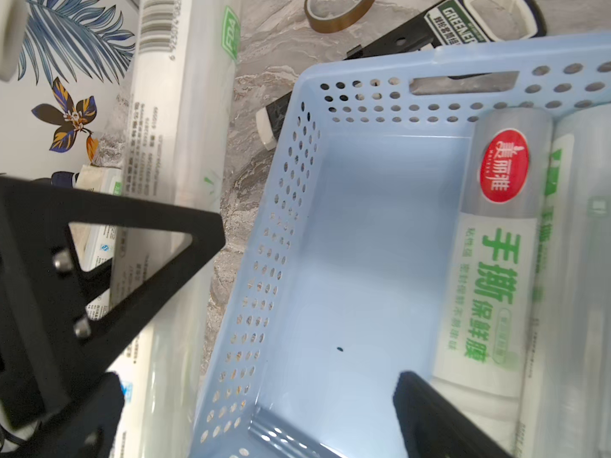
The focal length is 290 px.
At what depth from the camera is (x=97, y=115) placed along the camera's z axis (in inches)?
22.77

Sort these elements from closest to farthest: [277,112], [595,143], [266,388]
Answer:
[595,143] < [266,388] < [277,112]

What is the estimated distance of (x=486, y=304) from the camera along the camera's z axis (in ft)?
0.665

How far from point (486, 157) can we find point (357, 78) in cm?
11.7

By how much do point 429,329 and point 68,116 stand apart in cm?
72.1

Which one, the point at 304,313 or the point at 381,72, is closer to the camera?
the point at 381,72

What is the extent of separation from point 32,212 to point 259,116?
32.6cm

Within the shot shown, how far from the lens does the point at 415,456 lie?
92 mm

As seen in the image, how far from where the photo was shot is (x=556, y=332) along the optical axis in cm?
19.6

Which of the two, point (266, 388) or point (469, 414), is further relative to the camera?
point (266, 388)

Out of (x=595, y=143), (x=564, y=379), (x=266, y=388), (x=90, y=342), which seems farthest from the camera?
(x=266, y=388)

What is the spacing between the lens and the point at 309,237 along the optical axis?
1.017 ft

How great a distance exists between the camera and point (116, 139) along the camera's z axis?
1.673ft

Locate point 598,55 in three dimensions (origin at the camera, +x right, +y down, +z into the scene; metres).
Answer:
(0.172, -0.096, 0.198)

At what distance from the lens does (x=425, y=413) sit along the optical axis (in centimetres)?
8.6

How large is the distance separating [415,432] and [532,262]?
16.5 cm

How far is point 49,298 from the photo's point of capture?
71 millimetres

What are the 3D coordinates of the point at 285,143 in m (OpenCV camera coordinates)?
(-0.020, -0.072, 0.257)

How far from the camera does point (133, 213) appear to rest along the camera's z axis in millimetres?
92

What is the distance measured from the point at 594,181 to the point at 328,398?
237mm

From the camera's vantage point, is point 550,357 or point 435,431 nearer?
point 435,431

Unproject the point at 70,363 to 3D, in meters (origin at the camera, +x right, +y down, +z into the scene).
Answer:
(-0.066, 0.035, 0.070)

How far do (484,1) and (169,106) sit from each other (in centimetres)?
35.9
